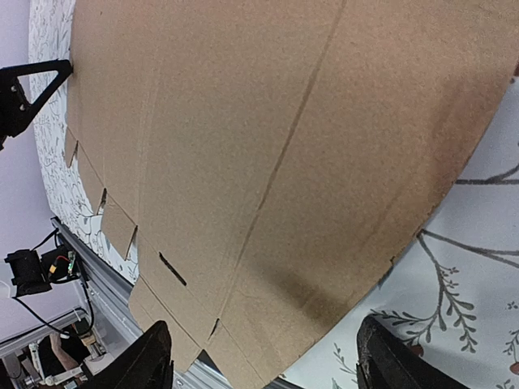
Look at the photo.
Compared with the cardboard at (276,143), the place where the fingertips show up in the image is lower.
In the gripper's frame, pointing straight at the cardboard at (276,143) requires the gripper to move up.
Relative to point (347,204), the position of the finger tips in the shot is lower.
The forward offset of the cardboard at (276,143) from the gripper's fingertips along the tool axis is 3 centimetres.
